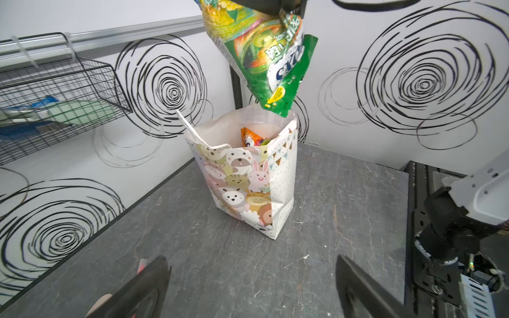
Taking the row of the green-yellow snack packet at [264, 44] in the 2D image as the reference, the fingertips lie below it.
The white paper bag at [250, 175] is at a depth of 33.7 centimetres.
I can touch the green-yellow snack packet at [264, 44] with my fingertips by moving 1.2 centimetres to the right, 10.6 centimetres up and 15.7 centimetres forward.
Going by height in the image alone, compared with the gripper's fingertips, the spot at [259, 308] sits lower.
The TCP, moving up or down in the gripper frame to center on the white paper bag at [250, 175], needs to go 8.7 centimetres down.
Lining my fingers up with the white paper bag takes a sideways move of 0.5 centimetres to the left.
